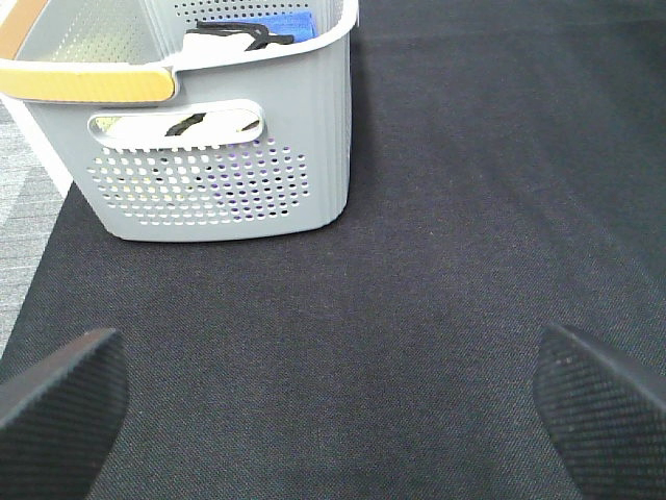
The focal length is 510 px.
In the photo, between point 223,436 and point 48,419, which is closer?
point 48,419

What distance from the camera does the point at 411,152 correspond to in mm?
482

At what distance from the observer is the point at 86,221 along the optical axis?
0.45 m

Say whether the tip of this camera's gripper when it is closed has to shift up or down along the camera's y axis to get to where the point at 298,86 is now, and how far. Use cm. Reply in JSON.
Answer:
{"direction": "up", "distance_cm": 11.5}

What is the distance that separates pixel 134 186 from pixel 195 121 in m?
0.07

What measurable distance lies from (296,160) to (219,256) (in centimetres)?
11.5

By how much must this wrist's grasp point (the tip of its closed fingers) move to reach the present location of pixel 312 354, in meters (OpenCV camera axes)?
(-0.013, 0.057, 0.236)

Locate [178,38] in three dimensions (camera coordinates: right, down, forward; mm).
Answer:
(-171, -212, 581)

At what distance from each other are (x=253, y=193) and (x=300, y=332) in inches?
4.22

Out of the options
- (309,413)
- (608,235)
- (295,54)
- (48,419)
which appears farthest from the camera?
(608,235)

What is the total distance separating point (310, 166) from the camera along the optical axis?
0.36 meters

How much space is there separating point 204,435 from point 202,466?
1.8cm

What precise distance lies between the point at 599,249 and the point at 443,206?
12.2 cm

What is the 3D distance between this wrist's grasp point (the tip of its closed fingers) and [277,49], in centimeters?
21.0

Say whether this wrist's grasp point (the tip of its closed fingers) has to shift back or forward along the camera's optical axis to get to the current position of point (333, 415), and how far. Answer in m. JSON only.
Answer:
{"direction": "forward", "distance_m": 0.210}

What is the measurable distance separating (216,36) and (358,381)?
38.4 cm

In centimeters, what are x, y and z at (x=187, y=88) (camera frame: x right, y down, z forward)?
(-8.2, -8.0, 29.7)

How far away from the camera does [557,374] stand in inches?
4.44

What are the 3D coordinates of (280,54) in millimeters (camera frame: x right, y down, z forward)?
(-28, -95, 284)

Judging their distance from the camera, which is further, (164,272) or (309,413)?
(164,272)

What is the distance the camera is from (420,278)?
391mm

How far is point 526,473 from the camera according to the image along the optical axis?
0.30 metres

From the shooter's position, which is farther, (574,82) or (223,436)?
(574,82)

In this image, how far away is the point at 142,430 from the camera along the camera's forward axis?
0.33 metres

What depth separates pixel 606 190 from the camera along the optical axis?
437 mm

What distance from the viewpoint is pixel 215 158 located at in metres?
0.35

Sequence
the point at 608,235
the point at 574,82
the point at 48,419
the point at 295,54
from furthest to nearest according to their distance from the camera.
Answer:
the point at 574,82 > the point at 608,235 > the point at 295,54 > the point at 48,419
